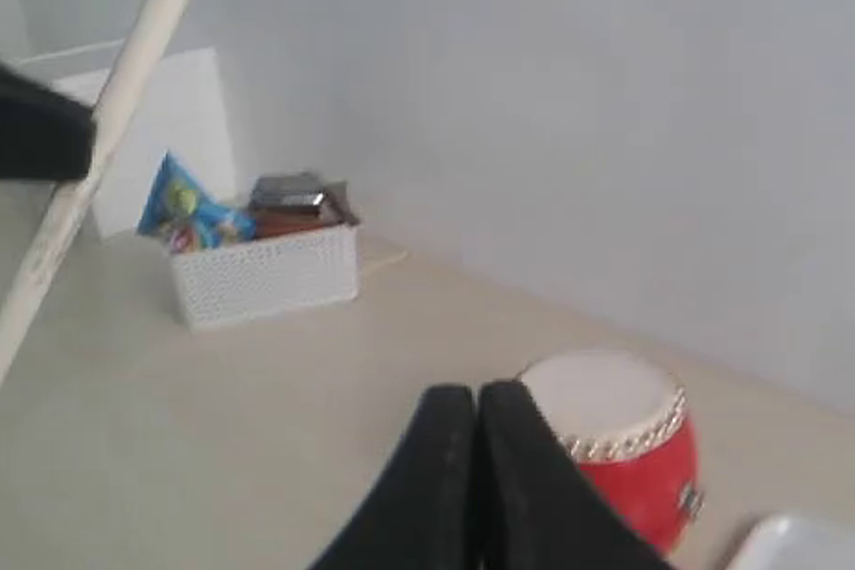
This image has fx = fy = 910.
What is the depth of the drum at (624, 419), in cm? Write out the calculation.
Physical size ≈ 13.8 cm
Opposite edges: (574, 352), (696, 515)
Size in the image = √((696 - 574)² + (515 - 352)²) = 204 px
Distance = focal length · physical size / size in the image = 910 · 13.8 / 204 = 61.6 cm
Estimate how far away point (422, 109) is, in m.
1.110
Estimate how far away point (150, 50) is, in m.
0.373
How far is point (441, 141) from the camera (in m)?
1.099
